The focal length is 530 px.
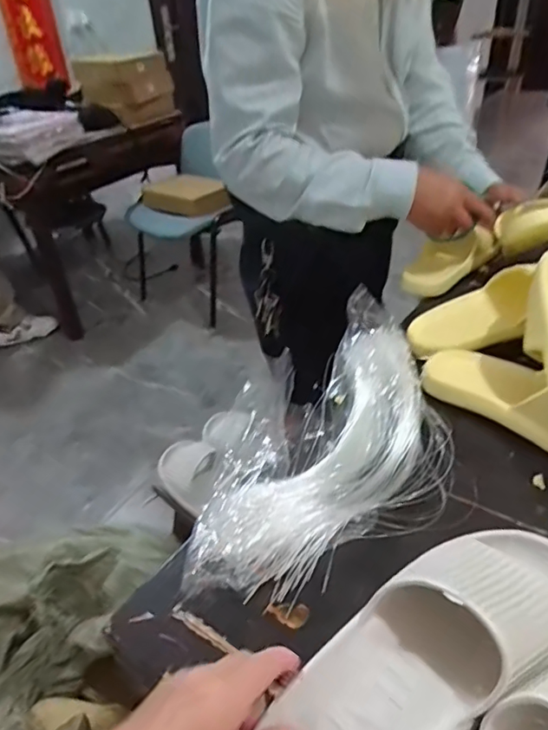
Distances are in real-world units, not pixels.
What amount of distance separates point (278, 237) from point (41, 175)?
2024 millimetres

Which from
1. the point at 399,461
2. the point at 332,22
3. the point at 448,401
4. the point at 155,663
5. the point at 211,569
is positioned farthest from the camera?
the point at 332,22

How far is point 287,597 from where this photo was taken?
1.337 ft

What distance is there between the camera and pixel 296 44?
747mm

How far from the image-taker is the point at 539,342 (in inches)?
20.61

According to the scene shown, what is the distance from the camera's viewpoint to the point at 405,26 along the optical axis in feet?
2.904

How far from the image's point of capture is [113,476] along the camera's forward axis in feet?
6.787

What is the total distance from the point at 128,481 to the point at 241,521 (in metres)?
1.793

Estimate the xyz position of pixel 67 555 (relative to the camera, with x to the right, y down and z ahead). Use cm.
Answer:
(-37.7, 35.0, 96.2)

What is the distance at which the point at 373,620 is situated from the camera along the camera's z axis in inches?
14.39

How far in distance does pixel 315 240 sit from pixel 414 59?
1.194 ft

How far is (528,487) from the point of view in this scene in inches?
19.27

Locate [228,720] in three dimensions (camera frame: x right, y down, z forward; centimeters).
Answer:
(-2.5, 19.9, 28.4)

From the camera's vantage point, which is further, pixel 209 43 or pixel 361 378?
pixel 209 43

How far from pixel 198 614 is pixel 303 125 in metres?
0.707

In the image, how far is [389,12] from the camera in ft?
2.768

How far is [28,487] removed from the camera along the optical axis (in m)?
1.716

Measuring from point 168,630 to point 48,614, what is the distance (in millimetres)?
609

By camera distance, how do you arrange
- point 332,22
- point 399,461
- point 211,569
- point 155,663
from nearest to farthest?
point 155,663
point 211,569
point 399,461
point 332,22

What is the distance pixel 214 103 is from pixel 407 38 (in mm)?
370

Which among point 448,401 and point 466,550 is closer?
point 466,550

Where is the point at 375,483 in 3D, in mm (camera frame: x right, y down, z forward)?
(94, 111, 481)

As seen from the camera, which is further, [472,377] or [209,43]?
[209,43]
